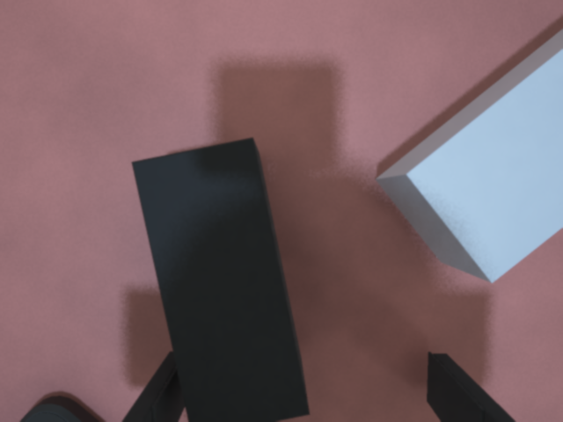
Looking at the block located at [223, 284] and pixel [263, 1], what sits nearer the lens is the block located at [223, 284].
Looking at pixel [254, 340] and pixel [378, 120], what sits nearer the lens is pixel [254, 340].
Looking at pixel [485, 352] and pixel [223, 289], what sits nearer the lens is pixel [223, 289].
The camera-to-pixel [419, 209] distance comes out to 109 millimeters.
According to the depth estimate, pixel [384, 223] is 129 millimeters from the camera.
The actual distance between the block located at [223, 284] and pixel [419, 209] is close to 59 millimeters.
